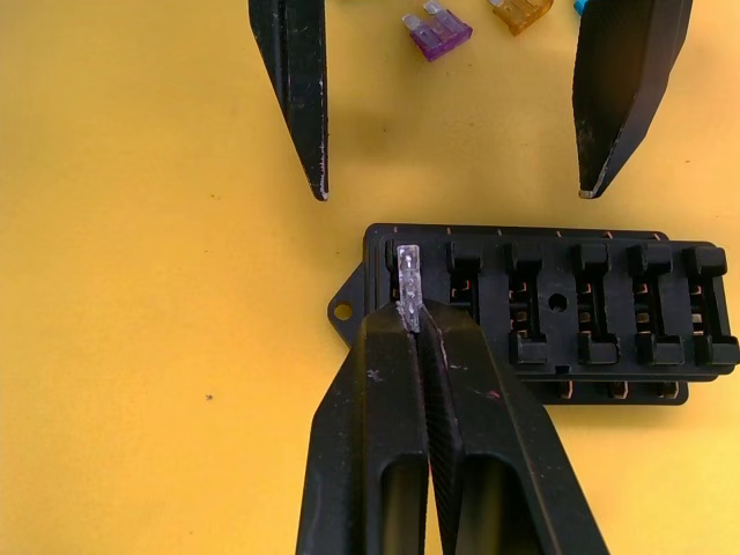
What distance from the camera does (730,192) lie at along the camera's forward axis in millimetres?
152

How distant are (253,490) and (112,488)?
3.6cm

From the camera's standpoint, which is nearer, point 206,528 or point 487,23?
point 206,528

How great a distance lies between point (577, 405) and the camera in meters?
0.124

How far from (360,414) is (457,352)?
0.019m

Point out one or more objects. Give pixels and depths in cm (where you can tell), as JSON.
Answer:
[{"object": "grey fuse", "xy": [407, 273], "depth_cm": 10.8}, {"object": "purple fuse", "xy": [436, 32], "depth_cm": 15.4}, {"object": "yellow-brown fuse", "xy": [520, 10]}]

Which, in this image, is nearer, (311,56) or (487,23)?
(311,56)

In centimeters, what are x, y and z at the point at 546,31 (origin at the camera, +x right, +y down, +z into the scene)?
(6.5, -8.9, 16.3)

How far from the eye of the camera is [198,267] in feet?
0.433

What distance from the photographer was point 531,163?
150mm

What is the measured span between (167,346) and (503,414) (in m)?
0.098

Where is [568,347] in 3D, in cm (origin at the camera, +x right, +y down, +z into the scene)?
(5.0, 1.7, 11.2)

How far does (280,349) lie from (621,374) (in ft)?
0.291

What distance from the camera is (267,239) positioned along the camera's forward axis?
13.5 centimetres

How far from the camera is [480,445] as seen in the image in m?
0.058

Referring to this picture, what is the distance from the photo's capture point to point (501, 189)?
5.81 inches

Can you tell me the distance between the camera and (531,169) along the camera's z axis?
15.0cm
